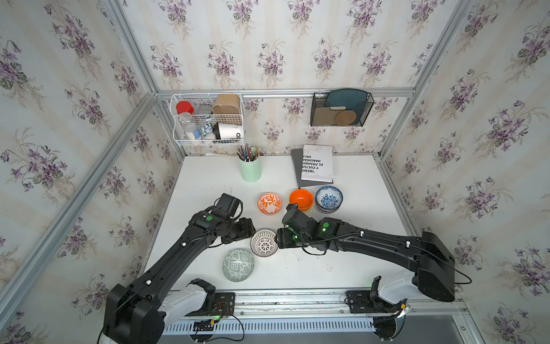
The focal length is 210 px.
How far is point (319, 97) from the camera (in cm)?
96.7
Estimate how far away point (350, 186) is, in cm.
108.1
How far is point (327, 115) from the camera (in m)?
0.966
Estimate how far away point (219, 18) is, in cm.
77.5
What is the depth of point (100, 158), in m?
0.673
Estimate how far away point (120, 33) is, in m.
0.760
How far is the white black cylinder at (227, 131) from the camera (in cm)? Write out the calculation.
Actual size ≈ 12.4 cm
Opposite edges: (213, 131), (241, 131)
Size in pixels = 241 − 213 = 28 px
Distance from the camera = focal length × actual size / size in pixels = 210 × 12.4 / 28 = 93.0 cm
